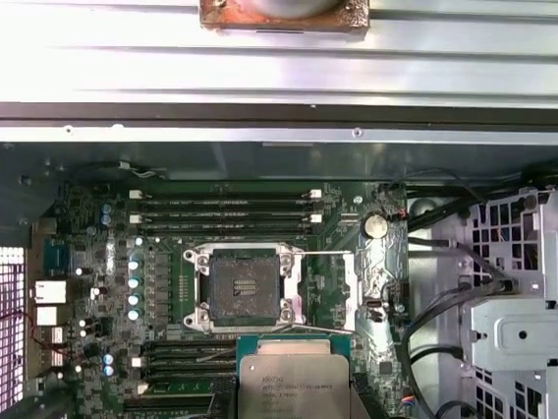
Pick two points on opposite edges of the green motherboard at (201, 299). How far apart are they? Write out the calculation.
Real size: about 28.4 cm
Edges: (73, 311), (406, 282)
Size in pixels = sqrt((406 - 73)^2 + (311 - 282)^2) = 334 px
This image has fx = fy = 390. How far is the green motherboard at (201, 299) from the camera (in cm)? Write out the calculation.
Depth = focal length * real size / size in pixels = 390 * 28.4 / 334 = 33.2 cm
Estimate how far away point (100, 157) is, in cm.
25.4
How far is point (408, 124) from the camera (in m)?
0.192
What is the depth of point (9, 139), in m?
0.181
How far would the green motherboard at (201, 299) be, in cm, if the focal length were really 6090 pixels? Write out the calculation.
Depth = focal length * real size / size in pixels = 6090 * 28.4 / 334 = 517.8 cm
